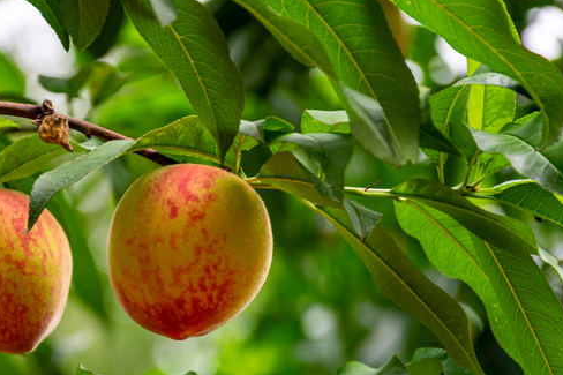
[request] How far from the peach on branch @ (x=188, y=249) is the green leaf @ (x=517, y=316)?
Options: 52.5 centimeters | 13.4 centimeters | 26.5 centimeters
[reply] 13.4 centimeters
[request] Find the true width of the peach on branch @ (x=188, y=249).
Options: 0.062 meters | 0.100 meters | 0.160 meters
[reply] 0.062 meters
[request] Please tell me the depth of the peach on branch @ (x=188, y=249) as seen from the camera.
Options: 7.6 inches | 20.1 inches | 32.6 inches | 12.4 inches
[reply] 20.1 inches
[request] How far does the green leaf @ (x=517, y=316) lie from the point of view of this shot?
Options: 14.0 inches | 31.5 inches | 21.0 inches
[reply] 21.0 inches
